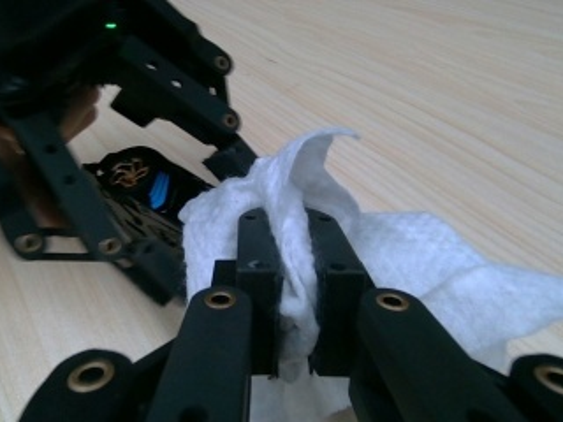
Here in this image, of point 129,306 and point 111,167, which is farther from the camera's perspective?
point 129,306

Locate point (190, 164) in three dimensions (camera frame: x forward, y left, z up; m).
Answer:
(0.245, 0.059, 0.030)

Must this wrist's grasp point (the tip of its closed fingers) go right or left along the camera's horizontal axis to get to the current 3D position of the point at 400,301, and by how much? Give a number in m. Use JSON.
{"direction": "right", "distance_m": 0.022}

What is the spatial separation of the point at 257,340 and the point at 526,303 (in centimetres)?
7.0

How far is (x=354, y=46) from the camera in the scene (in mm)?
330

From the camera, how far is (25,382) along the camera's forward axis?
0.520ft

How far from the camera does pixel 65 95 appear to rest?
0.13 meters

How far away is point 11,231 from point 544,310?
0.469ft

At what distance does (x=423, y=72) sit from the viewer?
0.30 meters

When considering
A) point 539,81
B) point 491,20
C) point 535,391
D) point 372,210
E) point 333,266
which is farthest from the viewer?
point 491,20

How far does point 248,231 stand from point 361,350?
35mm

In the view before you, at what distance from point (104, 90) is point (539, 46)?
0.35 meters

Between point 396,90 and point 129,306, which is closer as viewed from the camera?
point 129,306

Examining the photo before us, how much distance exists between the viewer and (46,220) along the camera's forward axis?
12.1cm

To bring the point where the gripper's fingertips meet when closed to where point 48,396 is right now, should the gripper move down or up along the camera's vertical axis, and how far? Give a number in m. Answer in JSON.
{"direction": "down", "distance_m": 0.018}

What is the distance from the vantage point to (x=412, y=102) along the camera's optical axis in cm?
27.5

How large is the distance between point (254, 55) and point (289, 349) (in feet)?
0.99

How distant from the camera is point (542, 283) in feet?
0.34

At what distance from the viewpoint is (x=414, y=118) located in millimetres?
264

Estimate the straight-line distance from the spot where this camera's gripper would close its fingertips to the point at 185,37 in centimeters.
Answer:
7.8

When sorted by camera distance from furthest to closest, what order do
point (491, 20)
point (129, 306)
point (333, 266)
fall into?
point (491, 20) → point (129, 306) → point (333, 266)

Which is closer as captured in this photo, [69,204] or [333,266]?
[333,266]

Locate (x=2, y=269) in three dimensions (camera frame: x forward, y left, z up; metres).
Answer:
(0.197, 0.154, -0.033)

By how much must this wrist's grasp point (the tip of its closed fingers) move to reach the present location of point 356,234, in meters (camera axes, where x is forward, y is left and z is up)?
(0.005, -0.024, -0.001)

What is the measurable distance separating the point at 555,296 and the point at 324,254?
6.4cm

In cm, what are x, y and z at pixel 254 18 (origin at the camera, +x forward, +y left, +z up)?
(37.9, 2.8, 19.2)

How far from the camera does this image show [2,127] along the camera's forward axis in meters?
0.11
